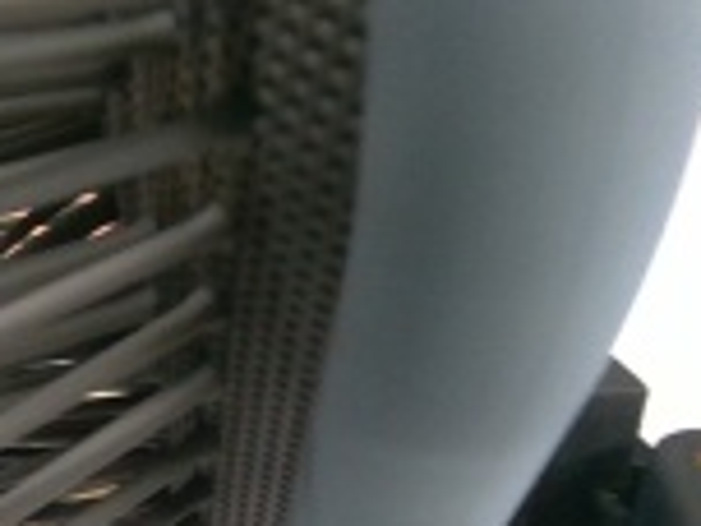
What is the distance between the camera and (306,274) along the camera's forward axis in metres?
0.06

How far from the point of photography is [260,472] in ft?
0.24

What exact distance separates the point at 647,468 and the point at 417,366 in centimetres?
3.5

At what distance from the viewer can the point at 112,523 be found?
0.08 meters

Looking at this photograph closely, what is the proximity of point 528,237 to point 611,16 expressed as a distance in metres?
0.01

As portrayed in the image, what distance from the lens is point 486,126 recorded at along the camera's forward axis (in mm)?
52

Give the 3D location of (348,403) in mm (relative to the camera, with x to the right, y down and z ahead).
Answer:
(0, 9, 65)

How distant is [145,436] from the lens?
0.07 m

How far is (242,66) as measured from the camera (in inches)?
2.37

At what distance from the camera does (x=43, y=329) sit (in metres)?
0.07

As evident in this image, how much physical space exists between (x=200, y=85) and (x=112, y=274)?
0.047ft

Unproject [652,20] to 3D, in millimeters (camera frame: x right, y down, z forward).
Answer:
(13, -11, 51)

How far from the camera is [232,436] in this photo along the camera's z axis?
0.247ft

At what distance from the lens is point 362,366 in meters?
0.06

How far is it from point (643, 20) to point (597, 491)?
0.05m

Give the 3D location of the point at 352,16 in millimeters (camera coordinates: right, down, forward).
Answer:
(0, -12, 52)
